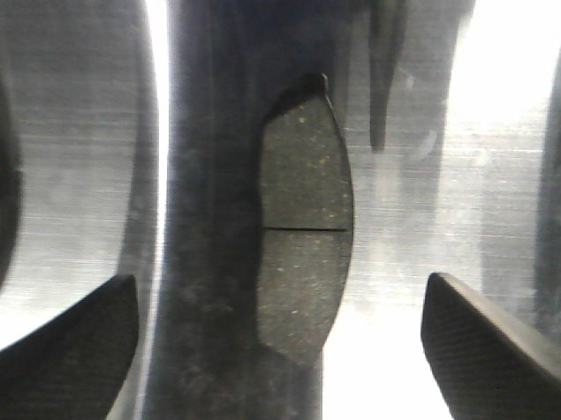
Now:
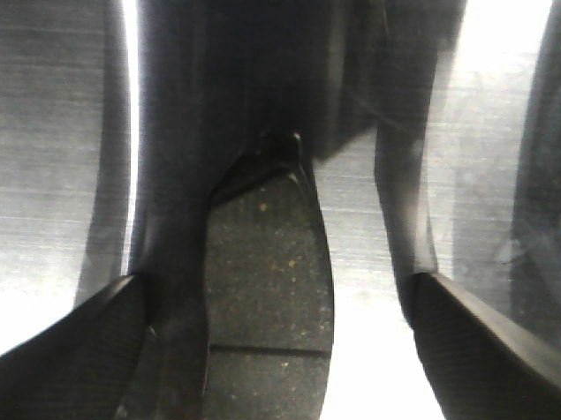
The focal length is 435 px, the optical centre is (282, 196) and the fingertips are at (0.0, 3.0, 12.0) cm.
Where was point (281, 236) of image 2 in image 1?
[314, 141]
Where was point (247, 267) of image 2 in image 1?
[291, 166]
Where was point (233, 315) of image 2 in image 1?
[281, 203]
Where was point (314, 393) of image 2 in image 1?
[340, 263]
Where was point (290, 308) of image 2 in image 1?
[321, 196]
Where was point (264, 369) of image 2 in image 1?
[303, 245]
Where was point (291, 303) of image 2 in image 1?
[322, 192]
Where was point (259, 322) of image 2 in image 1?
[299, 208]
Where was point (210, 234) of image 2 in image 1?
[265, 142]
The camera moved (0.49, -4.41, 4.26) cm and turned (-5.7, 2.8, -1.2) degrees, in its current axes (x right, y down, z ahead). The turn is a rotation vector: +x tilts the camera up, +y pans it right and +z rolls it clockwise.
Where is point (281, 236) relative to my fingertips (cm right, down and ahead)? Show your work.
Same point in image 1: (314, 141)
Lens distortion: small
Corrected for the turn = (314, 141) rotated by (5.7, -2.8, 1.2) degrees = (295, 97)
Shift in y = 97 - 236 = -139 px
Pixels from centre = 97 - 196 = -99 px
Depth = (focal length * move down - pixels from centre * move ahead) / shift = (435 * (-4.41) - (-99) * 4.26) / (-139) = (-1918.35 - (-421.74)) / (-139) = -1496.61 / (-139) = 10.8 cm
Right of the camera = (x - centre x) * depth / focal length = (281 - 282) * 10.8 / 435 = 0.0 cm
Down from the camera = (y - centre y) * depth / focal length = (236 - 196) * 10.8 / 435 = 1.0 cm
From the fingertips = (right, down, depth) - fingertips = (0.0, 1.0, 10.8) - (0.0, 3.0, 12.0) = (0.0, -2.0, -1.2) cm
Would the fingertips close on that exact spot? no
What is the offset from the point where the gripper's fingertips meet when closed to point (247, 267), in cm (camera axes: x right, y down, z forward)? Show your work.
Same point in image 1: (291, 166)
Lens distortion: small
Corrected for the turn = (291, 166) rotated by (5.7, -2.8, 1.2) degrees = (271, 122)
Shift in y = 122 - 267 = -145 px
Pixels from centre = 122 - 196 = -74 px
Depth = (focal length * move down - pixels from centre * move ahead) / shift = (435 * (-4.41) - (-74) * 4.26) / (-145) = (-1918.35 - (-315.24)) / (-145) = -1603.11 / (-145) = 11.1 cm
Right of the camera = (x - centre x) * depth / focal length = (247 - 282) * 11.1 / 435 = -0.9 cm
Down from the camera = (y - centre y) * depth / focal length = (267 - 196) * 11.1 / 435 = 1.8 cm
From the fingertips = (right, down, depth) - fingertips = (-0.9, 1.8, 11.1) - (0.0, 3.0, 12.0) = (-0.9, -1.2, -0.9) cm
Would the fingertips close on that exact spot? maybe
